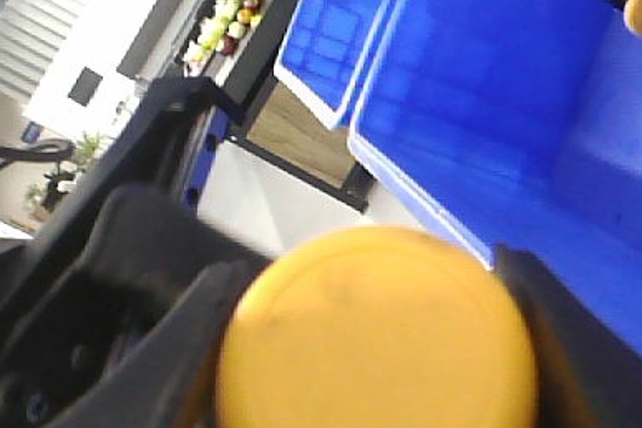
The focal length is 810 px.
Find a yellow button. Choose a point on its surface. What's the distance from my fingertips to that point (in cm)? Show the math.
Where the fingertips would meet: pixel (375, 319), depth ≈ 11.7 cm
Yellow button: pixel (377, 380), depth ≈ 9.1 cm
Forward = object depth - fingertip depth = 9.1 - 11.7 = -2.6 cm
Right of the fingertips ≈ 0.0 cm
Down from the fingertips ≈ 0.0 cm
Straight-line distance = sqrt(forward^2 + right^2 + down^2) = sqrt((-2.6)^2 + 0.0^2 + 0.0^2) = 2.6 cm
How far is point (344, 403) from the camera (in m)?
0.09
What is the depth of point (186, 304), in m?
0.10
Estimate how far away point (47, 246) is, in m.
0.17
